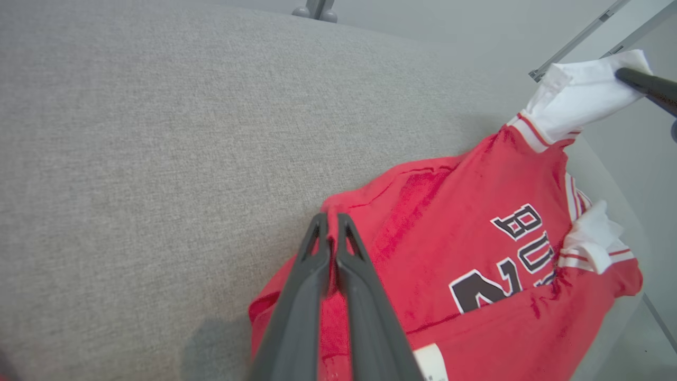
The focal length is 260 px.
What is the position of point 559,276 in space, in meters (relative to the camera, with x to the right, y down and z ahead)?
(0.216, 0.072, 0.245)

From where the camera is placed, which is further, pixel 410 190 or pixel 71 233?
pixel 410 190

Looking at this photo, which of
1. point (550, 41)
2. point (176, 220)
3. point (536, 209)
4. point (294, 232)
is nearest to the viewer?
point (176, 220)

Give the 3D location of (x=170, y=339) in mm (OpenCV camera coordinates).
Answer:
(-80, 65, 121)

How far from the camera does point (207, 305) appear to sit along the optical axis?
13.2 cm

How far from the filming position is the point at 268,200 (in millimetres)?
169

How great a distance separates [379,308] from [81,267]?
143 mm

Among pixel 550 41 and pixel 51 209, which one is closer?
pixel 51 209

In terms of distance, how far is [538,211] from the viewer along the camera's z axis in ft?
0.89

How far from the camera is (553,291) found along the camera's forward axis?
23.3 centimetres

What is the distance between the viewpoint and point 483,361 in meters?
0.17

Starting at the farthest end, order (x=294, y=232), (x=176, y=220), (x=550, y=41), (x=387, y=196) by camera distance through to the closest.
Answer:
(x=550, y=41) > (x=387, y=196) > (x=294, y=232) > (x=176, y=220)

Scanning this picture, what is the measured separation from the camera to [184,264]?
0.14 meters

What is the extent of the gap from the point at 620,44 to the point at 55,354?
4.702 ft

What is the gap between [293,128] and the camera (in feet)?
0.67

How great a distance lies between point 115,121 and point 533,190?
37.9cm

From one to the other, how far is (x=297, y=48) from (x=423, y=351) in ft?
0.94

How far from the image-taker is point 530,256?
23.9cm

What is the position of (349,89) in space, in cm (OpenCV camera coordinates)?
(1.1, -11.3, 25.6)

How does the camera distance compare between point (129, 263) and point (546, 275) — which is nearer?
point (129, 263)

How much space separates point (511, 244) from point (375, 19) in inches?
26.07

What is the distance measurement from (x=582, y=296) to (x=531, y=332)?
8.4cm

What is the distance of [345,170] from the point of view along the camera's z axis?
205 mm
